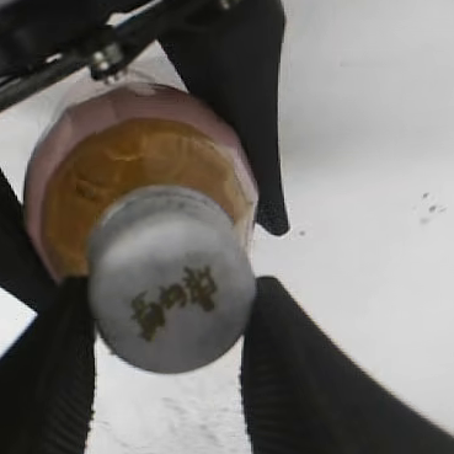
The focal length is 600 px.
How far from the tips of my gripper is the cap at (171, 279)? (in centimetres)
Approximately 2.7 centimeters.
